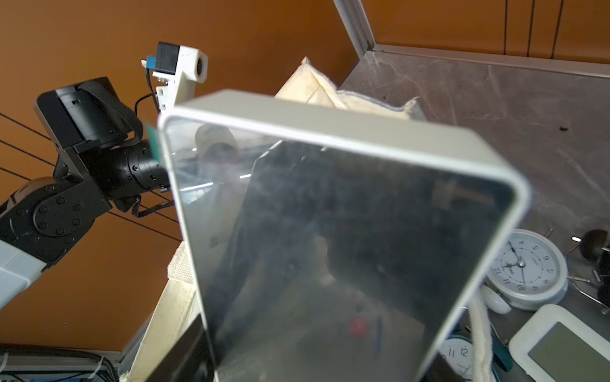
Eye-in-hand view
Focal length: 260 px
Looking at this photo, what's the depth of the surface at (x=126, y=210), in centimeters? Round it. 32 centimeters.
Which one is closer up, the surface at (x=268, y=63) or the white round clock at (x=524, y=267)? The white round clock at (x=524, y=267).
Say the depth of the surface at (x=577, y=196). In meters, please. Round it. 0.34 meters.
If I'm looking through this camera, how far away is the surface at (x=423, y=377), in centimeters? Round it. 7 centimeters.
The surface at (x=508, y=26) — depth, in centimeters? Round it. 46 centimeters.
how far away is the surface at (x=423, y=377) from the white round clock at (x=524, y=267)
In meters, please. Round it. 0.33 meters.
